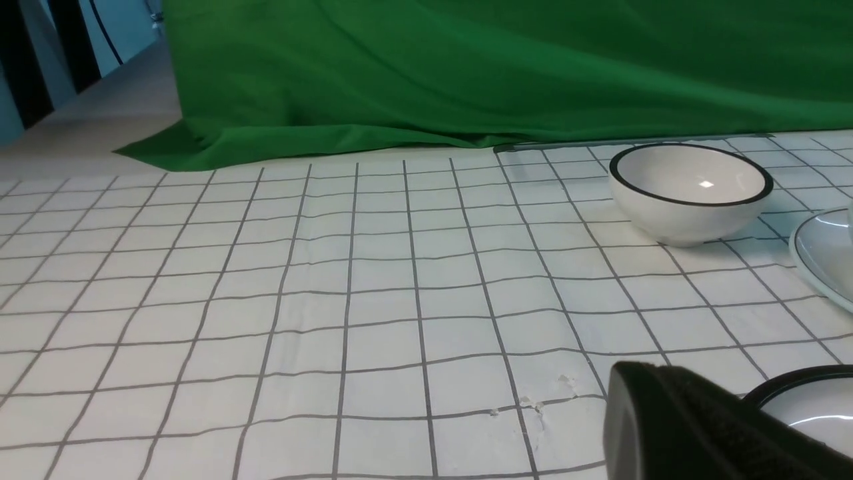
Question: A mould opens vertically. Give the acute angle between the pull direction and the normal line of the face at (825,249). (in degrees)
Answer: 14

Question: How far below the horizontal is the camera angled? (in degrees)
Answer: 31

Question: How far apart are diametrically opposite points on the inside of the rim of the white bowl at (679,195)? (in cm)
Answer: 10.4

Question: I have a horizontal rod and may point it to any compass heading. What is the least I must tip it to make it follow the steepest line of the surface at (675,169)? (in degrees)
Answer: 50

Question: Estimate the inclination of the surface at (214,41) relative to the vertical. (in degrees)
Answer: 1

